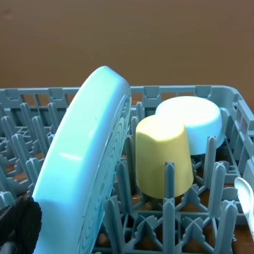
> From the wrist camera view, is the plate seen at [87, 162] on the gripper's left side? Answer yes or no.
yes
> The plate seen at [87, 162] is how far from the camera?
11.0 centimetres
